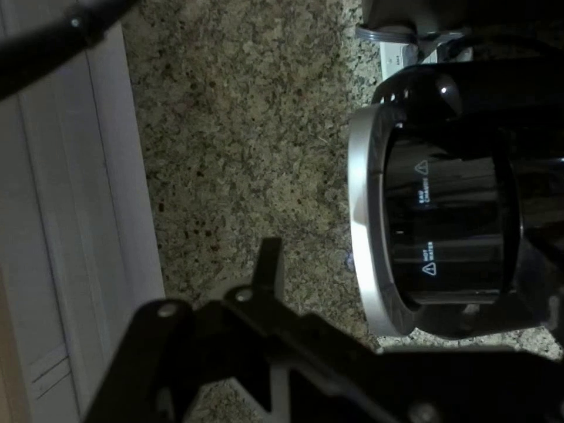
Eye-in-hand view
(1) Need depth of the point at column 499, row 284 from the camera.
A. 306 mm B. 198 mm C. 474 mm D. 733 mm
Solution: B. 198 mm
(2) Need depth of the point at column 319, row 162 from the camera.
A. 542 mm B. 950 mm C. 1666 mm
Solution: A. 542 mm
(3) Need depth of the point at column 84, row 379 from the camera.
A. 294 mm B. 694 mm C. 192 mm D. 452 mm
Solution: D. 452 mm
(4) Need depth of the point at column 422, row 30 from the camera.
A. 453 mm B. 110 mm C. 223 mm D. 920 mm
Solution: A. 453 mm
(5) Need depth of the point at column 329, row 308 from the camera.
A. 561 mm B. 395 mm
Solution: A. 561 mm
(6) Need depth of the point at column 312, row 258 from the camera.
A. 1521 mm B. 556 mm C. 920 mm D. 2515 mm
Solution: B. 556 mm
